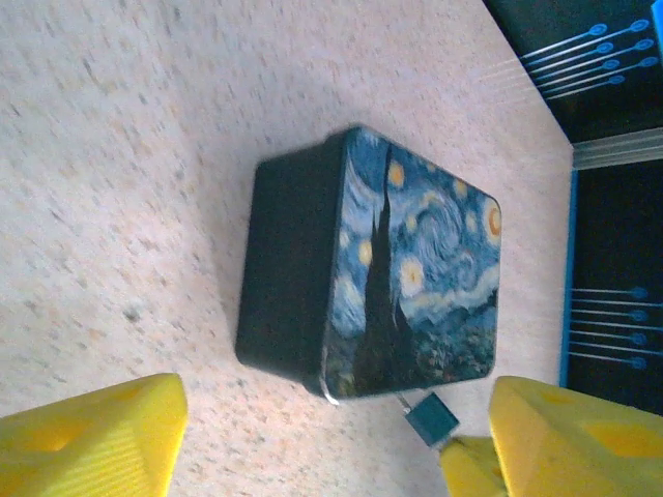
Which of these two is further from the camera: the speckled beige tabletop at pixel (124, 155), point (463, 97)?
point (463, 97)
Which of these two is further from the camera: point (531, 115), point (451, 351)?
point (531, 115)
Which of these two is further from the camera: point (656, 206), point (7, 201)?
point (656, 206)
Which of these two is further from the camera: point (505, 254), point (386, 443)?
point (505, 254)
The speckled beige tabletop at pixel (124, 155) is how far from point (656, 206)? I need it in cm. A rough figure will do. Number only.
80
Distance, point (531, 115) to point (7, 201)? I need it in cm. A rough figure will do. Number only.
61
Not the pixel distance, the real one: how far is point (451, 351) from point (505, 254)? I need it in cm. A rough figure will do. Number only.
29
